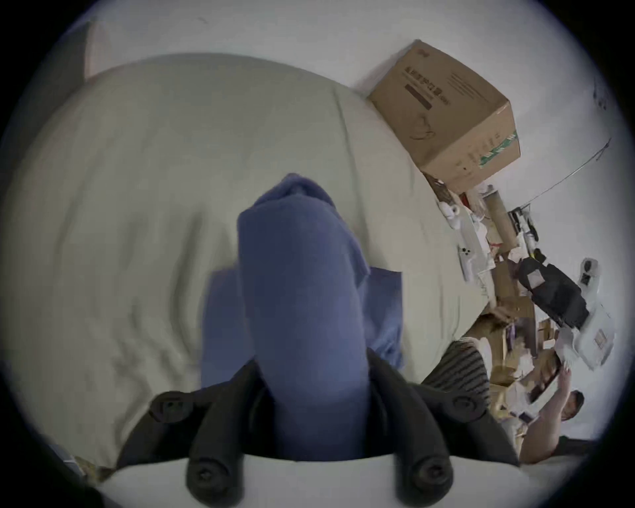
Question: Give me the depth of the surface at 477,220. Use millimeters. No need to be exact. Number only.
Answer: 612

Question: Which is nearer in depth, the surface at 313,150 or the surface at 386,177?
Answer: surface at 313,150

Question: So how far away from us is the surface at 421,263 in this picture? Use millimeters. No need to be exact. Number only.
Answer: 375

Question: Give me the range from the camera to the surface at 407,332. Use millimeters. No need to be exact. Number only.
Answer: 284

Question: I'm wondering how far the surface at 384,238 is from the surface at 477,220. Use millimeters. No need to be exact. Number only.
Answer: 638

